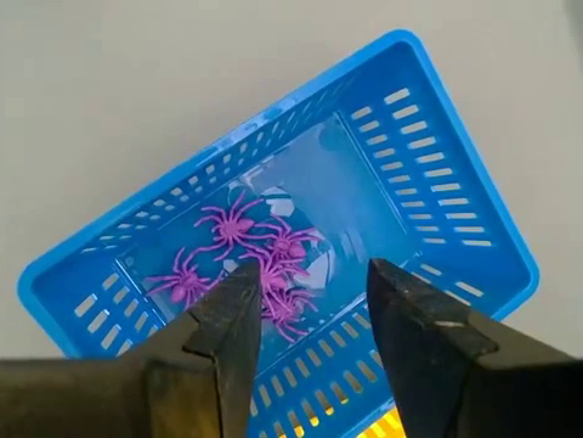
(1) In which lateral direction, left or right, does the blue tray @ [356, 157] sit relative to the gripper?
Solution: I'd say right.
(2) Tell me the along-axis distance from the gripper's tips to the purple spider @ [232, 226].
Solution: Around 7.1cm forward.
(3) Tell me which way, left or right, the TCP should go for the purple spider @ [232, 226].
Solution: I'm going with left.
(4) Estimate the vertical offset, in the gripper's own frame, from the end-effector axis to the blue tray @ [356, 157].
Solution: Nudge it 1.6cm up.
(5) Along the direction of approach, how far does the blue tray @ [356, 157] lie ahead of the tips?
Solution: The blue tray @ [356, 157] is 9.2cm ahead.
